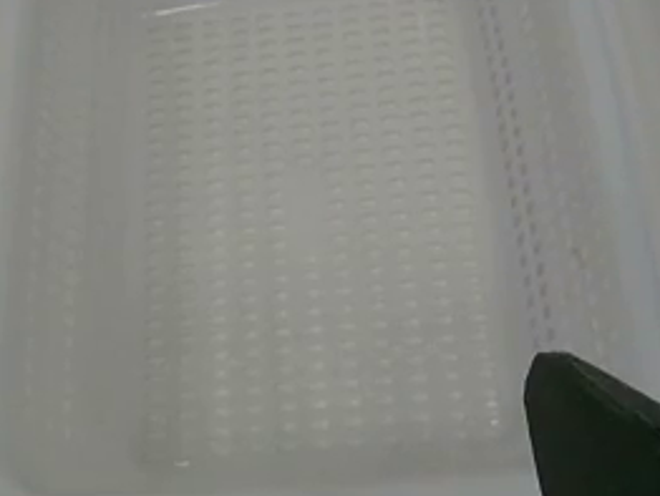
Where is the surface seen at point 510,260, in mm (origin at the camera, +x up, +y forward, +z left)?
(-6, 477, -85)

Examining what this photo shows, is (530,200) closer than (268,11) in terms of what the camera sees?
Yes

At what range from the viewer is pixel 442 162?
1.695 feet

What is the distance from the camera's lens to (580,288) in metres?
0.405

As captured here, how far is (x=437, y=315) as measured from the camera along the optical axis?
48.2 centimetres

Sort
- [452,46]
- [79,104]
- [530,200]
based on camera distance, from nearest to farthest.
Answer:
[530,200], [79,104], [452,46]

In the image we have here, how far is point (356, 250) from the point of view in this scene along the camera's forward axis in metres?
0.500

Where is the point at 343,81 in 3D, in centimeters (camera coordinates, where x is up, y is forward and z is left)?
(9.1, 54.3, -0.7)

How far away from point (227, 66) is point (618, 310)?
272 mm

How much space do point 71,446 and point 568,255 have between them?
232 millimetres

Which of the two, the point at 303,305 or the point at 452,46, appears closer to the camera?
the point at 303,305

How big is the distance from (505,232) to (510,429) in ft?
0.310

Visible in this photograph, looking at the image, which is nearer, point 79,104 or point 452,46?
point 79,104

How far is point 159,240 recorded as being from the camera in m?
0.510

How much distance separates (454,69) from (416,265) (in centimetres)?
11.8

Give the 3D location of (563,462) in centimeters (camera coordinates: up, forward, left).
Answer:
(-2.9, 13.6, -3.1)

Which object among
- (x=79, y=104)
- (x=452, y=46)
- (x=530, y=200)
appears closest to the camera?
(x=530, y=200)

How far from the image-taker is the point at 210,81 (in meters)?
0.548

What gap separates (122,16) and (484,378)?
28.7cm

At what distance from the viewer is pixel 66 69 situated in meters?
0.487

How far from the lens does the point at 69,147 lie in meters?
0.479

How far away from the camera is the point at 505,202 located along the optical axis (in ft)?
1.609

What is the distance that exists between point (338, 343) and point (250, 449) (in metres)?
0.066
